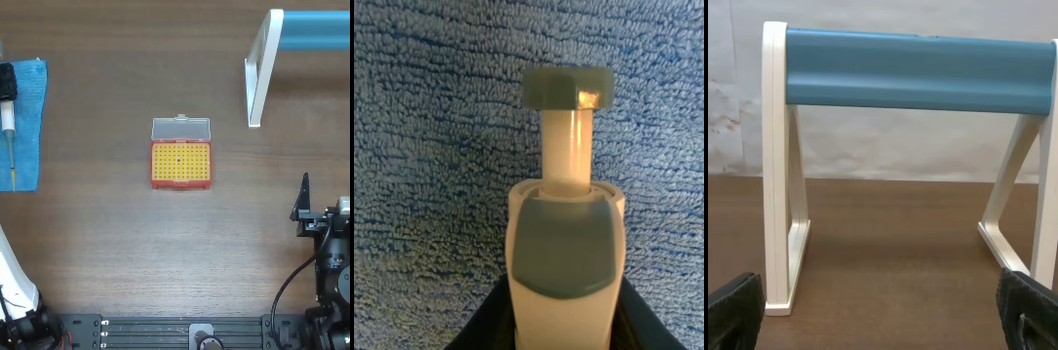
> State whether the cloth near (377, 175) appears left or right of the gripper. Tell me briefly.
Left for the cloth near (377, 175).
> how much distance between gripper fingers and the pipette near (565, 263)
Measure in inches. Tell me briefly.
Distance is 1.4 in.
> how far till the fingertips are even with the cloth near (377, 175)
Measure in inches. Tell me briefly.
0.7 in along the approach axis.
